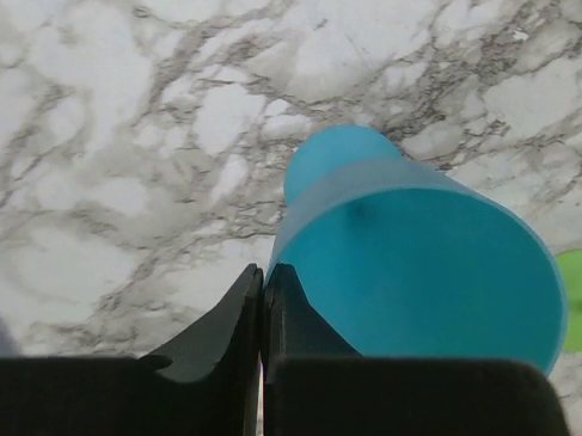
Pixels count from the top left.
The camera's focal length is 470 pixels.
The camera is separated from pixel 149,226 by 14.3 inches.
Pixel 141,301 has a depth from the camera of 14.9 inches.
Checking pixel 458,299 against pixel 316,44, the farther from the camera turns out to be pixel 316,44.
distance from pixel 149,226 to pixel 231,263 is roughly 2.7 inches
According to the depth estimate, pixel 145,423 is 1.4 inches from the camera.
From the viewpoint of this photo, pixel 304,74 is 12.7 inches away.
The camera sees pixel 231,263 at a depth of 14.1 inches.
